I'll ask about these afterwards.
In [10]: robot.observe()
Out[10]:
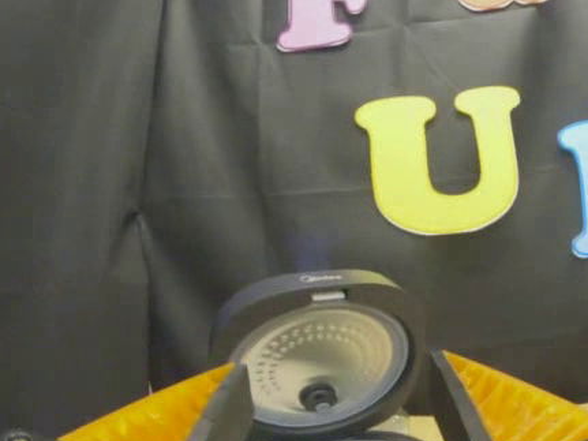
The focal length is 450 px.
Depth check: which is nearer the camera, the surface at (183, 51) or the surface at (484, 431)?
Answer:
The surface at (484, 431) is nearer the lens.
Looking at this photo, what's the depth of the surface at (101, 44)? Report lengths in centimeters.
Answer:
91.3 cm or so.
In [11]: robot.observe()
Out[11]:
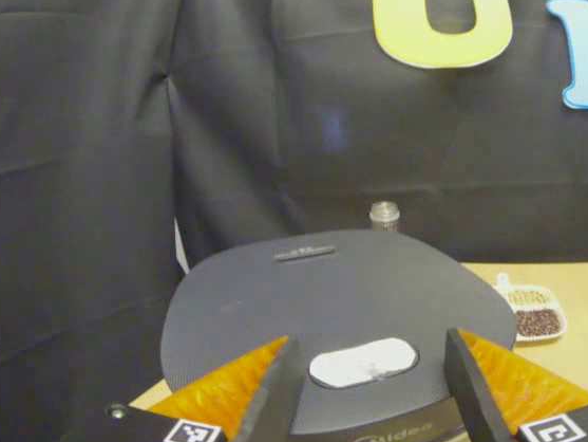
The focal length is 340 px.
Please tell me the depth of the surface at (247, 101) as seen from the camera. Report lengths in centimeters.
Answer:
Approximately 78.4 cm.
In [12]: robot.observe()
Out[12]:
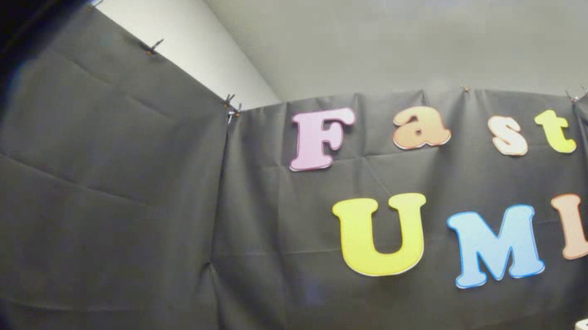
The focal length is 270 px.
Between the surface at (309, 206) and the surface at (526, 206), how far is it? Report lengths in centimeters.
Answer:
They're about 87.3 cm apart.
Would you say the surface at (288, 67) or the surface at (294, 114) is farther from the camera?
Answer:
That's the surface at (288, 67).
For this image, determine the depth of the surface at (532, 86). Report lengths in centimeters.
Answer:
Looks like 182.4 cm.
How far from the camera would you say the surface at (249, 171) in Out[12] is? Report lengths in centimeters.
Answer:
Its depth is about 124.1 cm.
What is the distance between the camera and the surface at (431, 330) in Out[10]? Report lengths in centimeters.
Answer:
About 81.6 cm from the camera.
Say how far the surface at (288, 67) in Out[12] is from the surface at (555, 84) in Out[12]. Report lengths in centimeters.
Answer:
I'd say 293.3 cm.
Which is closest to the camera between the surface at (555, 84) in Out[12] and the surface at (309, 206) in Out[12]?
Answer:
the surface at (309, 206) in Out[12]
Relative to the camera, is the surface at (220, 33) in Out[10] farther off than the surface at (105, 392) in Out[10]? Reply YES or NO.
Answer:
YES
